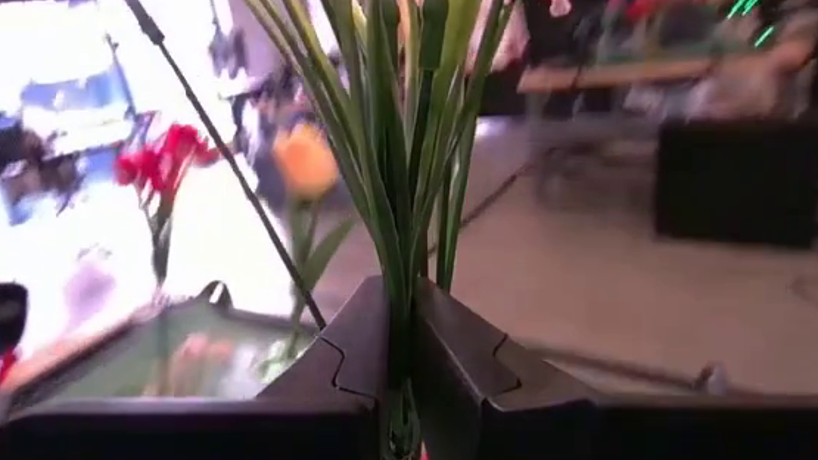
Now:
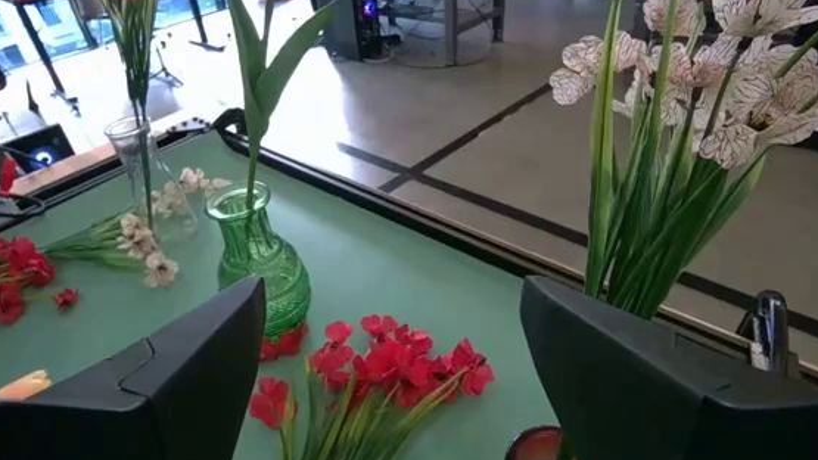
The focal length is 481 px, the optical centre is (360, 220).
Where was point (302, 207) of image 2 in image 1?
hidden
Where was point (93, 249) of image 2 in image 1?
hidden
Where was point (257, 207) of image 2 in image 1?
hidden
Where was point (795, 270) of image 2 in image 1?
[722, 346]
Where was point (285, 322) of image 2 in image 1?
out of view
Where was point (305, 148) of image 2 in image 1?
[256, 302]
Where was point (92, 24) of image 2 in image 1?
[21, 204]
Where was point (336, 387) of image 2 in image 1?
out of view
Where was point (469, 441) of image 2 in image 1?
out of view
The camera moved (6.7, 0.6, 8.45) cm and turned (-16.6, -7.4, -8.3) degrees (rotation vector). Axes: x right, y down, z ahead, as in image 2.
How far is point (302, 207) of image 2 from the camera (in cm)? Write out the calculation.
In image 1: hidden, so can't triangulate
Depth by eye ≈ 57.5 cm
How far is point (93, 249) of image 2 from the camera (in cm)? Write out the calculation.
In image 1: hidden, so can't triangulate
Depth by eye ≈ 53.3 cm
